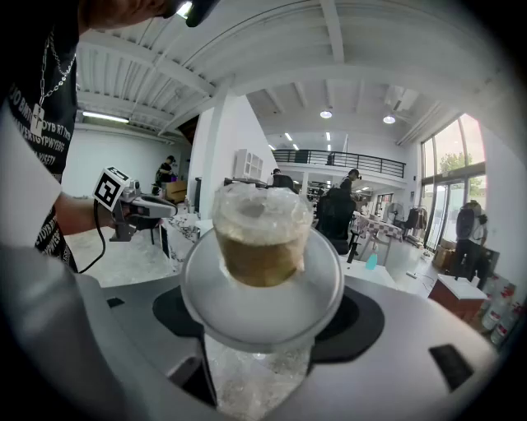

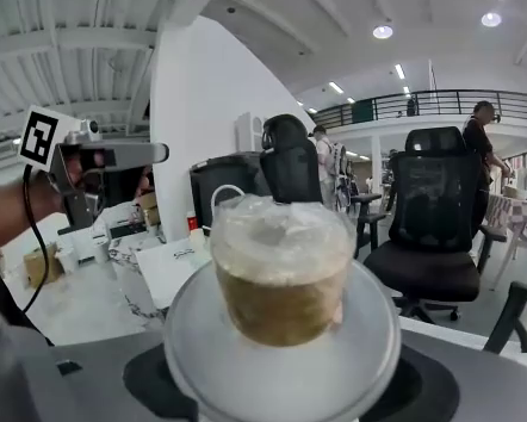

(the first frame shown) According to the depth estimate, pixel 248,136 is 3.27 m from the camera.
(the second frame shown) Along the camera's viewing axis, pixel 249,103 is 2.85 m out.
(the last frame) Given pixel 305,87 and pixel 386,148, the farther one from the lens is pixel 305,87.
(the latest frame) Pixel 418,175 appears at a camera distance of 0.84 m.
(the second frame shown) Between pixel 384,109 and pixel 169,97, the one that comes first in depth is pixel 169,97.
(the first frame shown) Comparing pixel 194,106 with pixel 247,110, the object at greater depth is pixel 247,110.
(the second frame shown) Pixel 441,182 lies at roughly 0.73 m from the camera.
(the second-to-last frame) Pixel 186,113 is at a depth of 1.99 m.
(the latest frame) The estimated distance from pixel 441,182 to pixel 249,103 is 2.94 m.
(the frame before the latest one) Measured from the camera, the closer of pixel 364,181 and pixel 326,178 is pixel 364,181.
